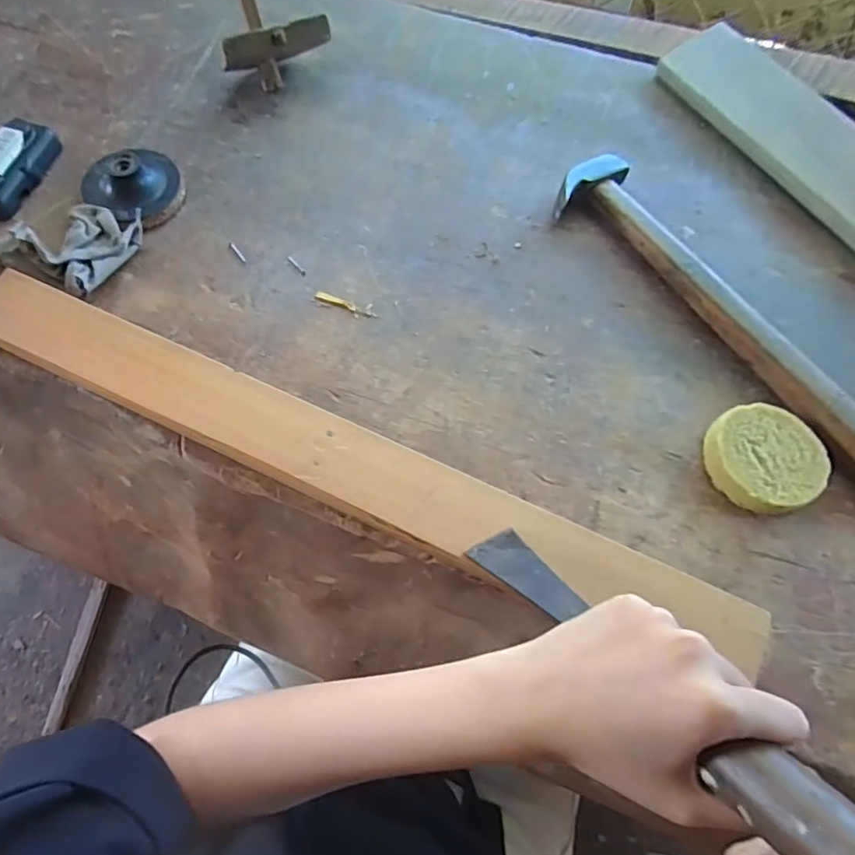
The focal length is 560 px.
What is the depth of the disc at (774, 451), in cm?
40.7
